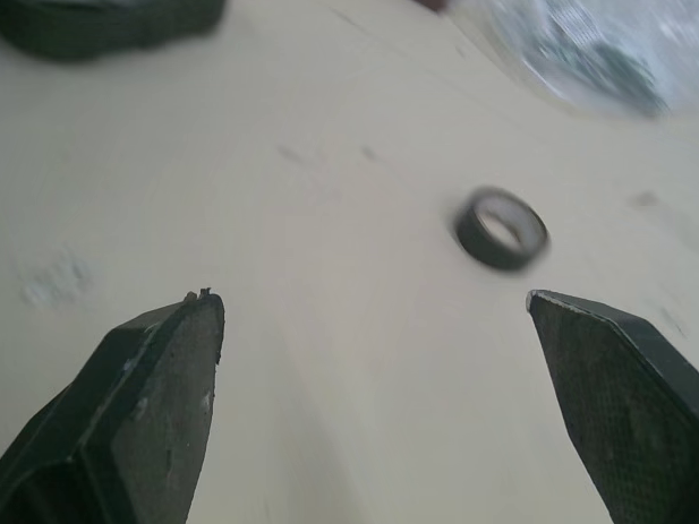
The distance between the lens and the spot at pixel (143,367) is 2.5 in.
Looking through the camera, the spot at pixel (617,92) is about 17.4 in away.
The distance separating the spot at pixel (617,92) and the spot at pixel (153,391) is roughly 20.4 in.
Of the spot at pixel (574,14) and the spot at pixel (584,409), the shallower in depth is the spot at pixel (584,409).
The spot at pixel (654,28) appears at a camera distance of 19.4 in.
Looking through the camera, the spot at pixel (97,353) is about 2.5 in away.
